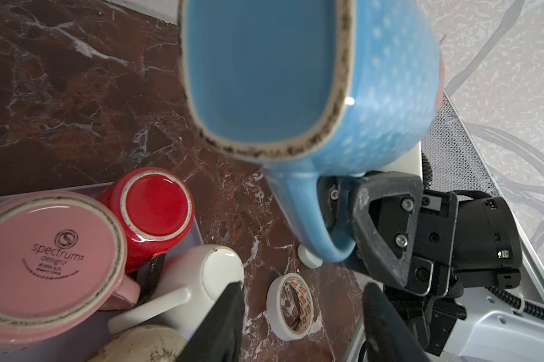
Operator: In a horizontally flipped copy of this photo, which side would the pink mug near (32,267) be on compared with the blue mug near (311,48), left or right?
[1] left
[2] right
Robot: 2
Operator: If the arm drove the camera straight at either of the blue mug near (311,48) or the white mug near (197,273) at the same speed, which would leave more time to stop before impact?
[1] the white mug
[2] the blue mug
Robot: 1
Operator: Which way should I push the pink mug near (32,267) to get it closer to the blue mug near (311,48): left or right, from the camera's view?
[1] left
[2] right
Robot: 2
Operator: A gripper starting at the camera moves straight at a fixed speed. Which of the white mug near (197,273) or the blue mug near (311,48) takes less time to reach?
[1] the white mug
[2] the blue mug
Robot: 2
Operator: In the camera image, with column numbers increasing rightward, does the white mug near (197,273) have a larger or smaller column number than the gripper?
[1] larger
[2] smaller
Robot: 2
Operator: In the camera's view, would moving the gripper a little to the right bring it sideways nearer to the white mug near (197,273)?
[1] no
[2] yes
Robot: 1
